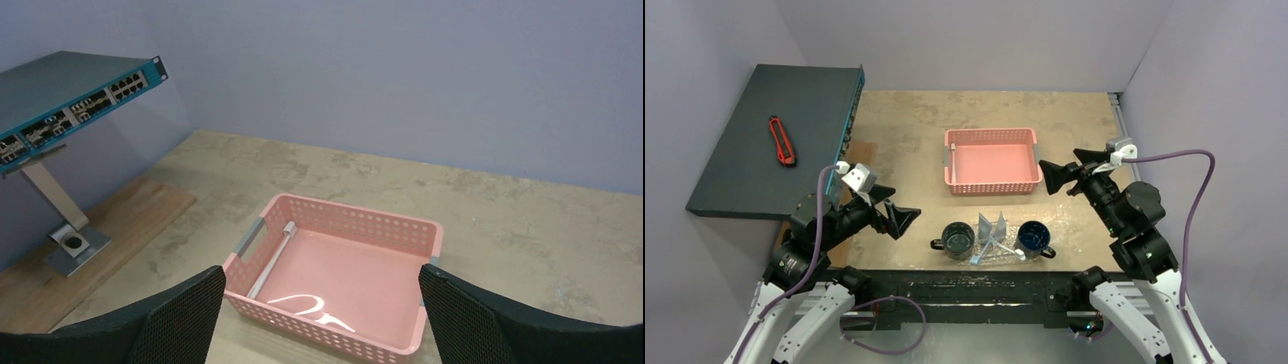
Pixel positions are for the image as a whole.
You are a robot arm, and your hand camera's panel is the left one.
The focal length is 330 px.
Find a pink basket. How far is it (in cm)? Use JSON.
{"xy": [379, 227], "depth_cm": 54.8}
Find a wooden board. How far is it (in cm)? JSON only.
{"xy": [133, 216], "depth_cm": 72.7}
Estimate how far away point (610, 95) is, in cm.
52.0
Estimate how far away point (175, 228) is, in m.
0.694
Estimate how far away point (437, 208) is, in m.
0.635
